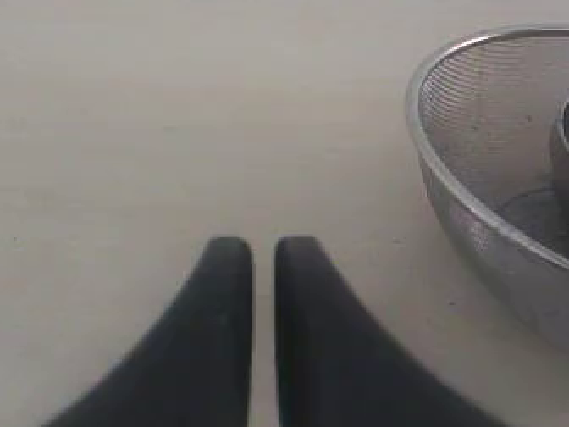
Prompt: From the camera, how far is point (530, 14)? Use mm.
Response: about 628mm

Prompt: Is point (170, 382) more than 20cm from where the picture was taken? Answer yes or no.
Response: no

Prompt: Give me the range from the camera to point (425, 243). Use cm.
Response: about 39.5cm

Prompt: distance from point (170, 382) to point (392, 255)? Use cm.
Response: about 31.2cm

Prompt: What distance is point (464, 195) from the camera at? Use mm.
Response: about 266mm

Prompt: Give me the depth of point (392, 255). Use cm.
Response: about 38.6cm

